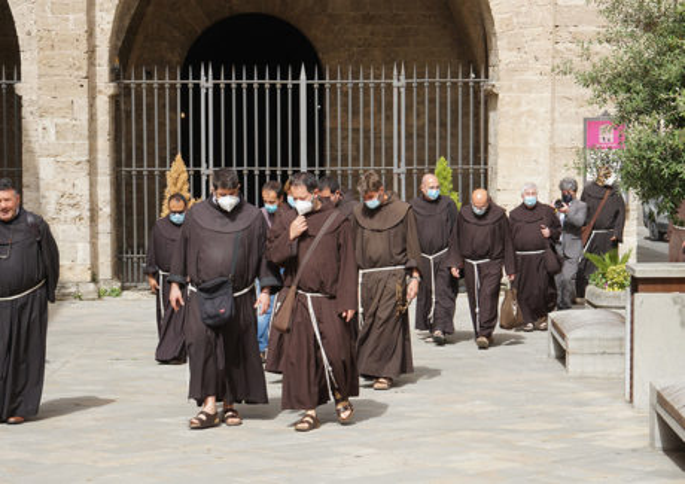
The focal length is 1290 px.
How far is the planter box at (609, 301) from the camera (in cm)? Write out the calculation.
Edges: (585, 296), (627, 301)
True span ≈ 37.6 cm
Apparent span = sqrt((627 - 585)^2 + (301 - 296)^2) = 42 px
Distance from the camera = focal length * true span / apparent span = 1290 * 37.6 / 42 = 1154.9 cm
